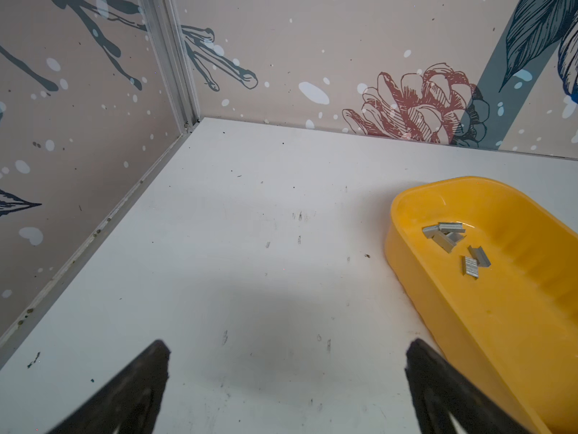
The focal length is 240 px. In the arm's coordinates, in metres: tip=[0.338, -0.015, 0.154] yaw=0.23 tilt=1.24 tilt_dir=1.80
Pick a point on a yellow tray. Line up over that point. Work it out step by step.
Yellow tray: pixel (532, 329)
Spot straight below the gripper: (280, 413)
Error right in the image ≈ 0.246 m
Error up in the image ≈ 0.059 m
Image right, in the arm's axes = (cos(yaw), sin(yaw)) = (cos(0.23), sin(0.23)) = (0.974, 0.228)
Image up, in the arm's axes = (-sin(yaw), cos(yaw)) = (-0.228, 0.974)
Move = error right × image right + error up × image up = 0.246 × (0.974, 0.228) + 0.059 × (-0.228, 0.974) = (0.226, 0.114) m
Goal = tip + move = (0.338, -0.015) + (0.226, 0.114) = (0.564, 0.099) m
Length of the move = √(0.226² + 0.114²) = 0.253 m
Lined up to begin with (within 0.02 m)? 0.253 ≥ 0.02, so no
